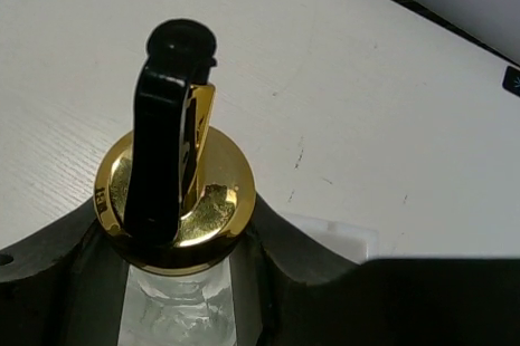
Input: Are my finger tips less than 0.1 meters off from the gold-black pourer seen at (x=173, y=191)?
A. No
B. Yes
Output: B.
